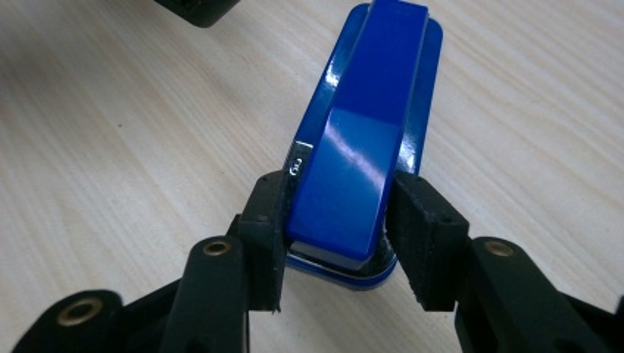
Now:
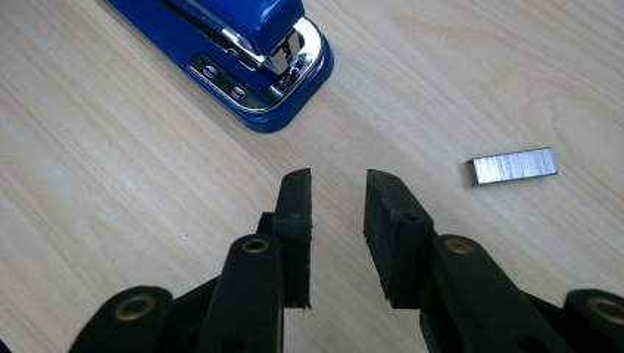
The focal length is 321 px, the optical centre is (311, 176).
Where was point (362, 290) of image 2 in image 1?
out of view
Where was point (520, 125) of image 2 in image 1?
out of view
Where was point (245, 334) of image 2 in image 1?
on the gripper
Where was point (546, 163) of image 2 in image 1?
out of view
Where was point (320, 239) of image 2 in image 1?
out of view
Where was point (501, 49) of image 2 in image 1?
out of view
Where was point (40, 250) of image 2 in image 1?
out of view
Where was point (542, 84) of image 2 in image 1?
out of view
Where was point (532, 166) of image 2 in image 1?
out of view
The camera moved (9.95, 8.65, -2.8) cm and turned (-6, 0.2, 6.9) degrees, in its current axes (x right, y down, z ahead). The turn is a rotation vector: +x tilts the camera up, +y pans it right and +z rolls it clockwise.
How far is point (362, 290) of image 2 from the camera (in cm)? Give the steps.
In image 1: out of view, so can't triangulate
Depth by eye ≈ 14.3 cm
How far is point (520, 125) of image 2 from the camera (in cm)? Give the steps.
In image 1: out of view, so can't triangulate
Depth by eye ≈ 15.2 cm
